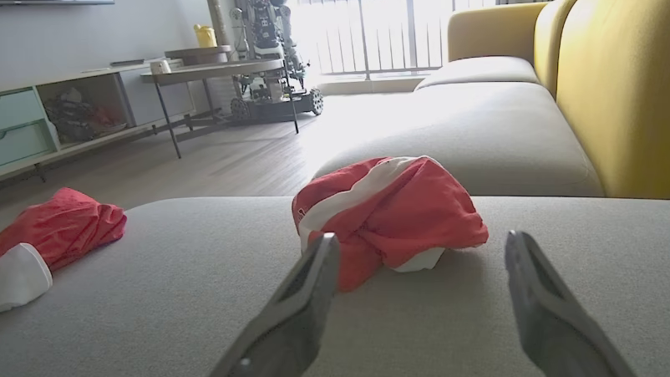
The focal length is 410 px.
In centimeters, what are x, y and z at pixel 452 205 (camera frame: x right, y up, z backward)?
(9.8, -1.4, -33.6)

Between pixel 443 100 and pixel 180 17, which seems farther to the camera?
pixel 180 17

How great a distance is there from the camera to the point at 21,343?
39.6 centimetres

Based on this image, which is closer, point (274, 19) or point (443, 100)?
point (443, 100)

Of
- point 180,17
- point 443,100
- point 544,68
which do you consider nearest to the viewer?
point 443,100

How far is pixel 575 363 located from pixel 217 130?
3304mm

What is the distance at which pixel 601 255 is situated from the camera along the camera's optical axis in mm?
339

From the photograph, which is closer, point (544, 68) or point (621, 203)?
point (621, 203)

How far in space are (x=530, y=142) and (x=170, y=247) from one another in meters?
0.654

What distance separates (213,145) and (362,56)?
2.100m

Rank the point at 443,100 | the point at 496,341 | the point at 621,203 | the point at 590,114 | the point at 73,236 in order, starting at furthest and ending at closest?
the point at 443,100
the point at 590,114
the point at 73,236
the point at 621,203
the point at 496,341

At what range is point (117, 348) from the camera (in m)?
0.361

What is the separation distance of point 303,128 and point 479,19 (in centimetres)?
141.9

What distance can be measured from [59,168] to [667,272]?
121.37 inches

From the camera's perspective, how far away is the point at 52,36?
106.83 inches

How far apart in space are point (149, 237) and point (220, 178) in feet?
5.185

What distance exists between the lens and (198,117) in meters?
3.392

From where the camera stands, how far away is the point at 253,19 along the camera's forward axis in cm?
312.5

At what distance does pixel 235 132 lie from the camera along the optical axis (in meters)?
3.093

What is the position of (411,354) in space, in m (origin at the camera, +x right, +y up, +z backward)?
(0.053, -0.117, -0.281)

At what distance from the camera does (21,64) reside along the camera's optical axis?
2553mm

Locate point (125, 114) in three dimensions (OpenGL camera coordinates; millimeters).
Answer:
(-1217, 430, -2720)

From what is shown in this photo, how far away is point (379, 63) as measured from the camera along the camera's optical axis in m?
4.244
